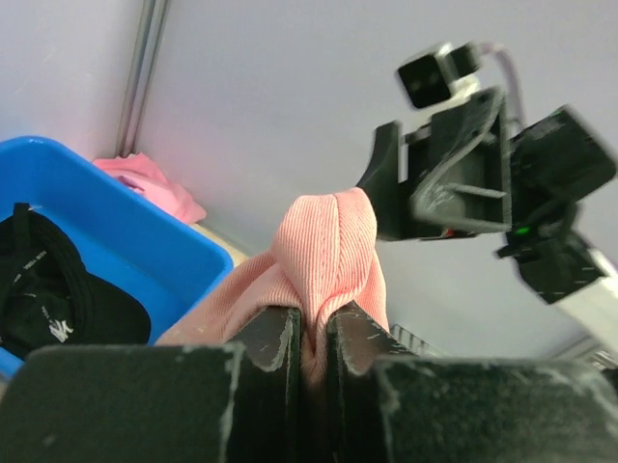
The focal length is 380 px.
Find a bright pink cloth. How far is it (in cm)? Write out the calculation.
Position in the image: (154, 183)
Edges: (116, 157), (205, 215)
Span in pixels = √((205 − 116)² + (215 − 157)²) = 106 px
Physical span ≈ 22.1 cm
Depth = focal length × physical span / span in pixels = 380 × 22.1 / 106 = 79.2 cm
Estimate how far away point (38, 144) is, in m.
0.590
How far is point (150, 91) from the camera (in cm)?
75.6
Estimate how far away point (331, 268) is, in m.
0.106
